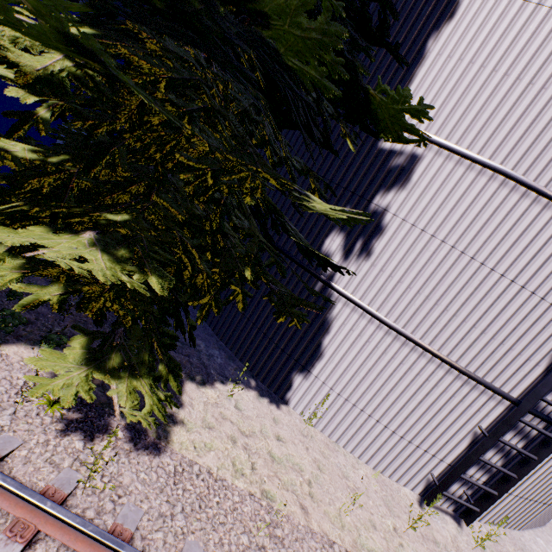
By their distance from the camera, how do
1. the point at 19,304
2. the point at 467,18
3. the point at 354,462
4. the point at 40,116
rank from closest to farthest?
the point at 19,304, the point at 40,116, the point at 467,18, the point at 354,462

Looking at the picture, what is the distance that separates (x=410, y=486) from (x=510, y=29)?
8418mm

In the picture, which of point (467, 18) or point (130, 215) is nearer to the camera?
point (130, 215)

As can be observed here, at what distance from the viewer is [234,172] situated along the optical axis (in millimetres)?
3752

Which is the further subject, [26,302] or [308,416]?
[308,416]

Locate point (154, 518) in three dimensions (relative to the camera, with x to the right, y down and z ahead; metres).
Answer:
(-1.35, 2.70, 3.07)

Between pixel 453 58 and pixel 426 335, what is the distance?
4772 millimetres

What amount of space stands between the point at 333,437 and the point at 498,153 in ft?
20.0

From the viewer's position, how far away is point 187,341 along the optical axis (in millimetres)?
6246

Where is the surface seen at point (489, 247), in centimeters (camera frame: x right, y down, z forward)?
(359, -47, 464)

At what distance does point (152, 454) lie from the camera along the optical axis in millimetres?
3742

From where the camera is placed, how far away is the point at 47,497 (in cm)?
269

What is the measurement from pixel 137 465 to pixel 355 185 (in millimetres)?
5628

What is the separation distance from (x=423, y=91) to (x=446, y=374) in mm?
5088

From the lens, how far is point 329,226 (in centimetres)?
560

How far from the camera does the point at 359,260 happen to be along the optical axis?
17.6 feet

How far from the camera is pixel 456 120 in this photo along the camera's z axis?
4.62 meters

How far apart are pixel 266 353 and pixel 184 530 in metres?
3.45

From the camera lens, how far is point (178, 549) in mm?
2951

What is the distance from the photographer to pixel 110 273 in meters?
2.90

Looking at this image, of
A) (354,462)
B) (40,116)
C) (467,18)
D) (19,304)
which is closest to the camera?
(19,304)

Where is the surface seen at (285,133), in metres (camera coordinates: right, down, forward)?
(0.23, -3.29, 6.36)

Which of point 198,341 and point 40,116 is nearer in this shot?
point 40,116
